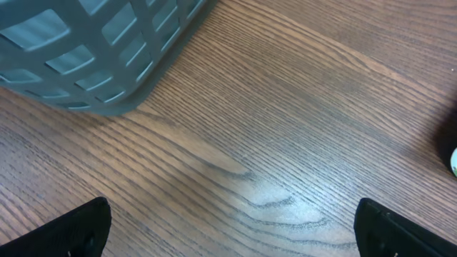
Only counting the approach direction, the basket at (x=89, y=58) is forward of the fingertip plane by 5.5 centimeters.
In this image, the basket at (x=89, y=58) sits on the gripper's left.
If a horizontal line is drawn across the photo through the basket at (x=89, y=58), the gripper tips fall below it.
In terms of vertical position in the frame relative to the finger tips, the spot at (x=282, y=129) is further up.
